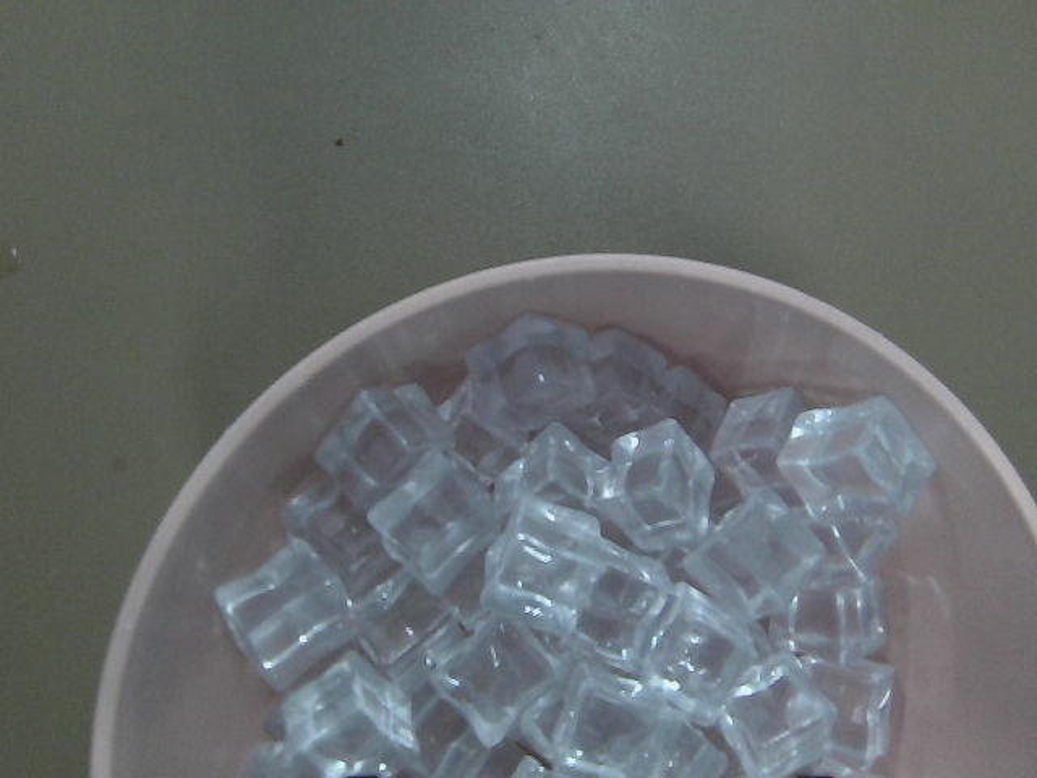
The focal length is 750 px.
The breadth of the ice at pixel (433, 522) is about 2.8cm.
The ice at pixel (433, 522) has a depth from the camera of 18.4cm.
